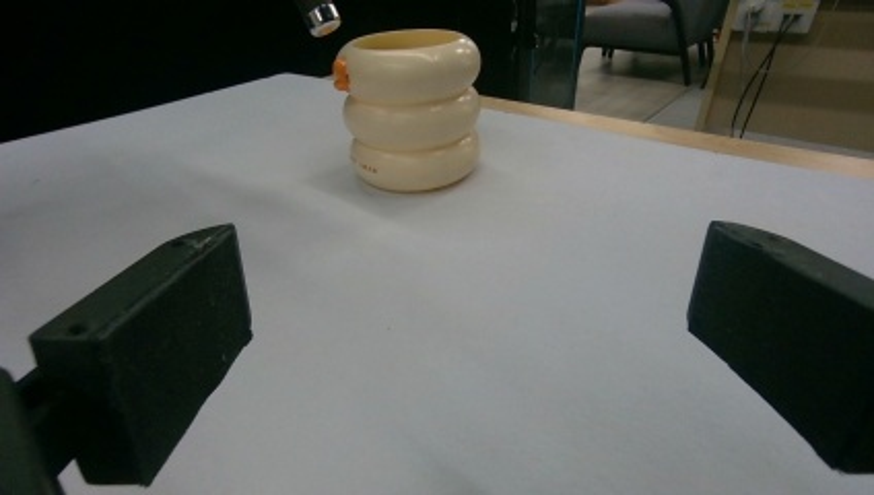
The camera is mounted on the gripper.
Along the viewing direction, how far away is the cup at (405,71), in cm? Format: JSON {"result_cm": 28.0}
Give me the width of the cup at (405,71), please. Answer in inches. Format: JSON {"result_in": 3.7}
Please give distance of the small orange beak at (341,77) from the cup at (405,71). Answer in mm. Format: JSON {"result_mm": 47}
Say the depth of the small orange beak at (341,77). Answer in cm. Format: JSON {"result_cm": 29.7}
